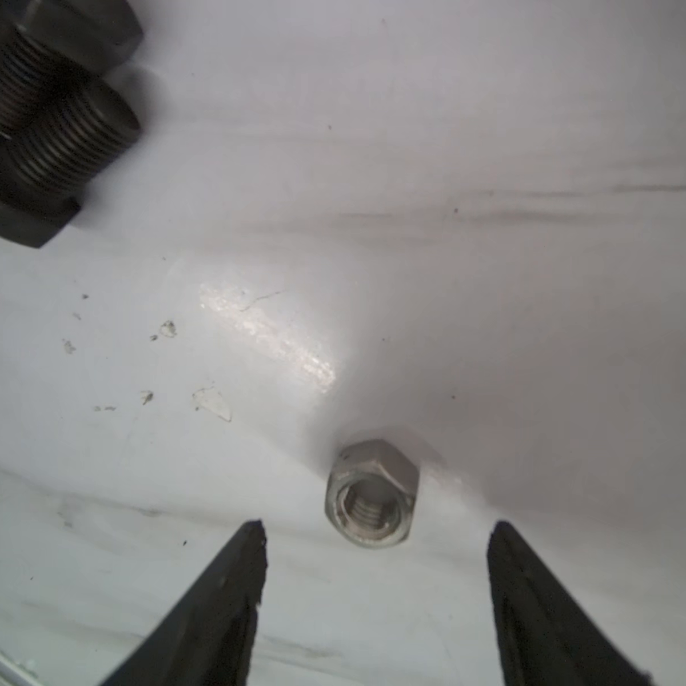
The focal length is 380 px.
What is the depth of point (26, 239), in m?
0.10
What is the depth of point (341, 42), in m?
0.08
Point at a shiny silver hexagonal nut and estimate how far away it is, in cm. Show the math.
Location: (373, 475)
Edge pixels: (327, 485), (415, 500)
Span in the image = √((415 − 327)² + (500 − 485)²) = 89 px
Physical span ≈ 2.4 cm
Distance from the camera = focal length × physical span / span in the image = 380 × 2.4 / 89 = 10.2 cm
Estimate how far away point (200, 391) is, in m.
0.12
